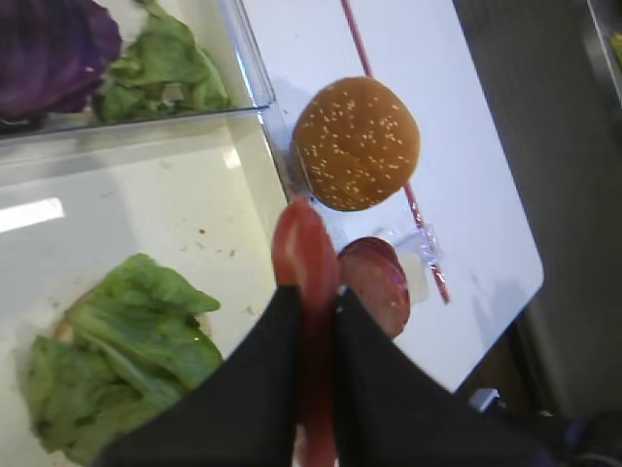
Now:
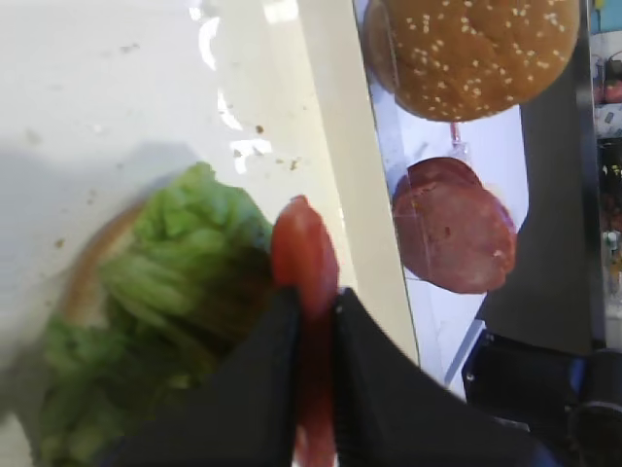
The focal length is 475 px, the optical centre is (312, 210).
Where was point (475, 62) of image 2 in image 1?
[348, 171]
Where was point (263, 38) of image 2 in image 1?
[204, 173]
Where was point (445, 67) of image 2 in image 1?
[331, 176]
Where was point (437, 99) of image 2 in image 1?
[334, 197]
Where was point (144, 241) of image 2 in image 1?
[95, 298]
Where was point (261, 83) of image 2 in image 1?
[203, 201]
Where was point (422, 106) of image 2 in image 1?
[329, 202]
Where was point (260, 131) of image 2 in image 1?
[203, 233]
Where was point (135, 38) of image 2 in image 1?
[108, 188]
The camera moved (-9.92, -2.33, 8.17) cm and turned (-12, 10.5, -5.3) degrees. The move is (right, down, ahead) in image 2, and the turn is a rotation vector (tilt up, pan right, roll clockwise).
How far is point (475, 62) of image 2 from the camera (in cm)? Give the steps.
Match in image 1: (348, 171)
Lens distortion: small
Without the rotation = (348, 171) rotated by (12, -10.5, 5.3) degrees = (269, 67)
Disparity in x = 269 - 475 = -206 px
Pixels from centre = 269 - 312 = -43 px
Depth = (focal length · move right - pixels from centre · move ahead) / disparity = (475 · (-9.92) - (-43) · 8.17) / (-206) = (-4712 - (-351.31)) / (-206) = -4360.69 / (-206) = 21.2 cm
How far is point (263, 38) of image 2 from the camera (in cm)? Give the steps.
Match in image 1: (204, 173)
Lens distortion: small
Without the rotation = (204, 173) rotated by (12, -10.5, 5.3) degrees = (109, 48)
Disparity in x = 109 - 263 = -154 px
Pixels from centre = 109 - 312 = -203 px
Depth = (focal length · move right - pixels from centre · move ahead) / disparity = (475 · (-9.92) - (-203) · 8.17) / (-154) = (-4712 - (-1658.51)) / (-154) = -3053.49 / (-154) = 19.8 cm
